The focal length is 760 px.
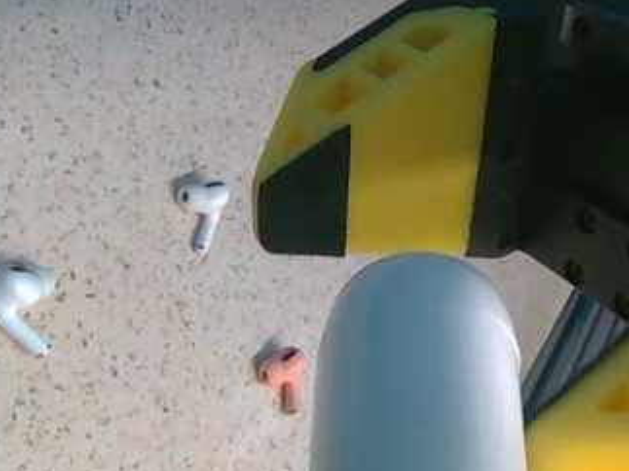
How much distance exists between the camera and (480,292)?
3.00 inches

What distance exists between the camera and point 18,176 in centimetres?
28.9

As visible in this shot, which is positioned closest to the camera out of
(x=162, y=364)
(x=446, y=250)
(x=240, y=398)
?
(x=446, y=250)

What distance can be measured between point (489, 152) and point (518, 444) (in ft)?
0.354

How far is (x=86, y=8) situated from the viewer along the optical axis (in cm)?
33.0

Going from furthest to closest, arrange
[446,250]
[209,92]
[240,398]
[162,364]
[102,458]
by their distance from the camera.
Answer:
[209,92] > [240,398] > [162,364] > [102,458] > [446,250]

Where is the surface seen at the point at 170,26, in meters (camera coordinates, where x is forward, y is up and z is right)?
(0.365, 0.096, -0.065)

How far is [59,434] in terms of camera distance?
10.82 inches

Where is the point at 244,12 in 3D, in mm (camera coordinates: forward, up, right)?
(408, 116, -35)

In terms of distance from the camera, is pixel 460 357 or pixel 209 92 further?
pixel 209 92

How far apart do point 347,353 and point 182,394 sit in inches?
10.18

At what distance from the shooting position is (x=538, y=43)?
0.160 metres

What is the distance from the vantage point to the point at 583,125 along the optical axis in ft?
0.550

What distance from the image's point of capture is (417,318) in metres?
0.072

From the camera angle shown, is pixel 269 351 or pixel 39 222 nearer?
pixel 39 222

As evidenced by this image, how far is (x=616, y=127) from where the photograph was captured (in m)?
0.159

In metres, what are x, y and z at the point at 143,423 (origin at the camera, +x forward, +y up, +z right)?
(0.301, -0.073, -0.065)

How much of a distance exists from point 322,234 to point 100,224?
0.179m

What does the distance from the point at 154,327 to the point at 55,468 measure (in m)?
0.067

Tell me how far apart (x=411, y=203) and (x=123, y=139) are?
0.196 metres

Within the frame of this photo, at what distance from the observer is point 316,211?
148 millimetres

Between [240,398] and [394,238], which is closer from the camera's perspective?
[394,238]

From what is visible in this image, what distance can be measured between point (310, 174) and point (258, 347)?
225 millimetres
